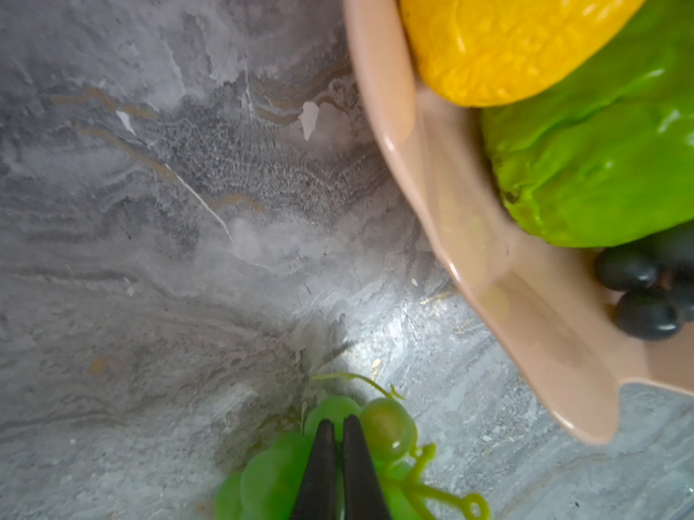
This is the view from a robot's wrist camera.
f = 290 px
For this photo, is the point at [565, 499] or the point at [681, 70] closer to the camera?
the point at [681, 70]
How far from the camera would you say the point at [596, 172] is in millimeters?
85 mm
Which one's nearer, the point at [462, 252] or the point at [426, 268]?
the point at [462, 252]
